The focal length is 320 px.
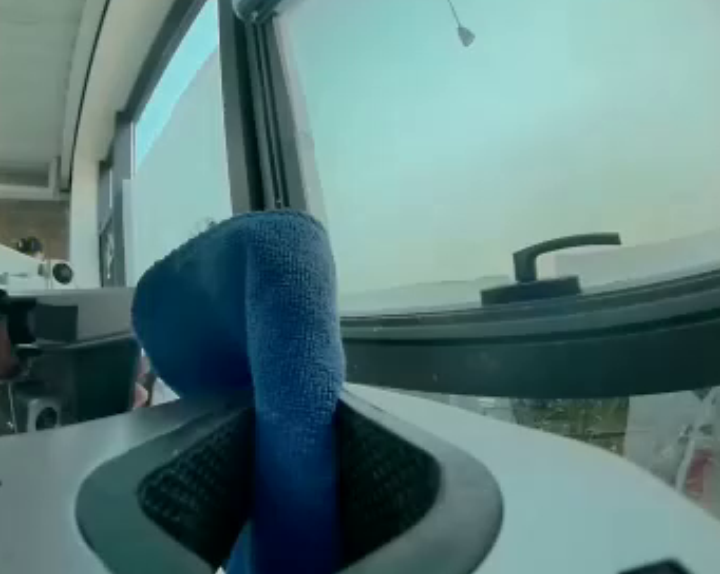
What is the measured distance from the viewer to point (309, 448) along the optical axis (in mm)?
90

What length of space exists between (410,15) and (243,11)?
0.461 meters

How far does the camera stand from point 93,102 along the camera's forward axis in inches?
57.60

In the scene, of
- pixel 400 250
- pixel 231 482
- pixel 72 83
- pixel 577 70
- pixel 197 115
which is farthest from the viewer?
pixel 72 83

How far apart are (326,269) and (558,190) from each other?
365 millimetres

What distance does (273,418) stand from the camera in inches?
3.36

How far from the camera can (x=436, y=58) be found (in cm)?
39.9

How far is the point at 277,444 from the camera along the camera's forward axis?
8.9cm

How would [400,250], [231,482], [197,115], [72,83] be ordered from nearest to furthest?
[231,482]
[400,250]
[197,115]
[72,83]

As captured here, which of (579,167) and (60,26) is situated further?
(60,26)

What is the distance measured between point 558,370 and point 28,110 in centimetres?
352.0

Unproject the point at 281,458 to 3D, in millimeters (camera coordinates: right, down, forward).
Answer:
(-21, 52, 89)

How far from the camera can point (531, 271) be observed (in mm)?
378

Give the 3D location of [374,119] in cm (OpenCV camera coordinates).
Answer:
(3.2, -27.7, 48.9)

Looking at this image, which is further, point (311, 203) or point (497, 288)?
point (311, 203)

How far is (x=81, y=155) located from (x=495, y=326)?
3363 mm

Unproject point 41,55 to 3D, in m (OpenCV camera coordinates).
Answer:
(-2.091, -1.494, 1.108)

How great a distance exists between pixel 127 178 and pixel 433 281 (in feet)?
7.169

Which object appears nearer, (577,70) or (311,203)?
(577,70)

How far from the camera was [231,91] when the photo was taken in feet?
1.952

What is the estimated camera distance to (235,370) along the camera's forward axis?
10.2 centimetres

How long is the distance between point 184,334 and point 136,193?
1999mm

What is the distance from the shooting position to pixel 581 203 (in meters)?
0.333
